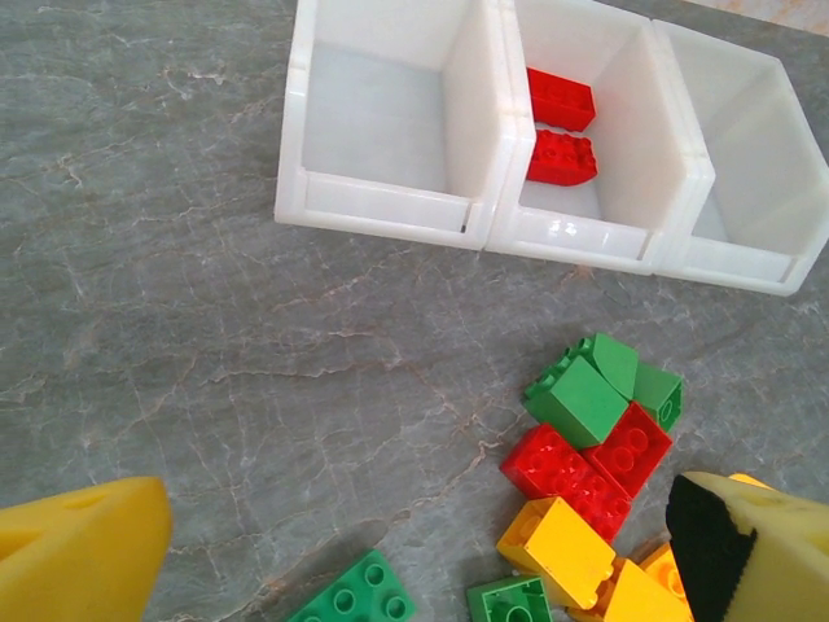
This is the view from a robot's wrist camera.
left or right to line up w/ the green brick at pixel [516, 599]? right
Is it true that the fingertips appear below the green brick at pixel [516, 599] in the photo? No.
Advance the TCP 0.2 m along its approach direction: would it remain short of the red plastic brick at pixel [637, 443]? No.
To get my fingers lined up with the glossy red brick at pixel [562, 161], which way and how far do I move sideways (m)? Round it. 0.10 right
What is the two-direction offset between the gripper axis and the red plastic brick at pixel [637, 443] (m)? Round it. 0.12 right, 0.12 down
